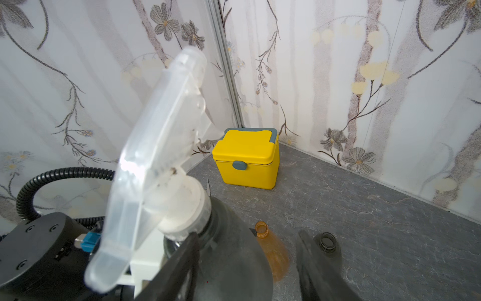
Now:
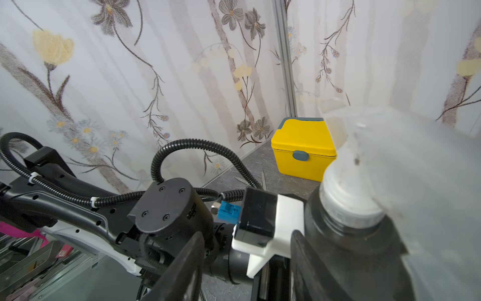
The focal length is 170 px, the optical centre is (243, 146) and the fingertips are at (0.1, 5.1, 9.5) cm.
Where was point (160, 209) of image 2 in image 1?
[19, 255]
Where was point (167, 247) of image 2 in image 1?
[34, 298]
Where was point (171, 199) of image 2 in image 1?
[37, 240]
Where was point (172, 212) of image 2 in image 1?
[32, 257]
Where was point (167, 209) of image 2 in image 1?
[28, 253]
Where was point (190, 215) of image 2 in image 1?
[60, 256]
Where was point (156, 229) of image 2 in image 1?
[3, 282]
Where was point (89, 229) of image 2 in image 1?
out of view
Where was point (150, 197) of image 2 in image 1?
[12, 241]
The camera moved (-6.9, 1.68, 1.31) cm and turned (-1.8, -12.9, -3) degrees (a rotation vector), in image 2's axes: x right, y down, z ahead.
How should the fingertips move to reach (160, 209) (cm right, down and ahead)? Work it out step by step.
Same point in image 1: (19, 255)
Lens distortion: small
With the camera's turn undone = (19, 255) rotated by (1.8, 12.9, 3) degrees = (99, 217)
Shift in x = 99 - 160 = -61 px
Pixels from centre = 99 - 243 = -144 px
Depth = (focal length * move right - pixels from centre * move ahead) / shift = (170 * (-6.9) - (-144) * 1.31) / (-61) = (-1173 - (-188.64)) / (-61) = -984.36 / (-61) = 16.1 cm
Right of the camera: about -7.9 cm
Down from the camera: about 5.6 cm
Offset = (right, down, depth) - fingertips = (-7.9, 5.6, 16.1) - (0.1, 5.1, 9.5) = (-8.0, 0.5, 6.6) cm
Would closing now pinch that exact spot? no
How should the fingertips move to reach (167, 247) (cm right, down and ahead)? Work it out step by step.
Same point in image 1: (34, 298)
Lens distortion: small
With the camera's turn undone = (34, 298) rotated by (1.8, 12.9, 3) degrees = (108, 252)
Shift in x = 108 - 167 = -59 px
Pixels from centre = 108 - 243 = -135 px
Depth = (focal length * move right - pixels from centre * move ahead) / shift = (170 * (-6.9) - (-135) * 1.31) / (-59) = (-1173 - (-176.85)) / (-59) = -996.15 / (-59) = 16.9 cm
Right of the camera: about -7.6 cm
Down from the camera: about 9.5 cm
Offset = (right, down, depth) - fingertips = (-7.6, 9.5, 16.9) - (0.1, 5.1, 9.5) = (-7.7, 4.4, 7.4) cm
Would closing now pinch that exact spot? no
